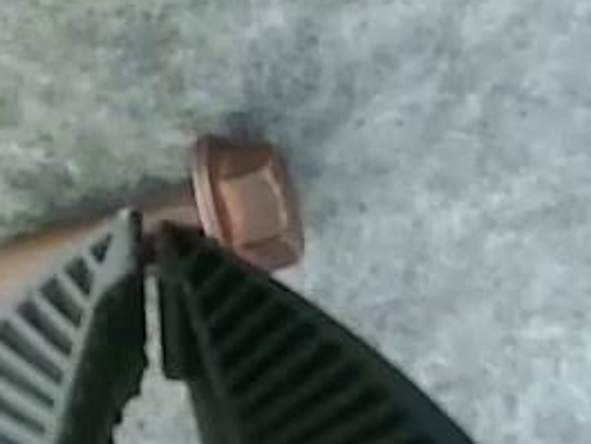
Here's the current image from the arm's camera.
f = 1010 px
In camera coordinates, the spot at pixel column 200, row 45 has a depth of 5.1 inches.
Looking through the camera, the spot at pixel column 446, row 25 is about 5.2 inches away.
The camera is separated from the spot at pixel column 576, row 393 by 6.0 inches.
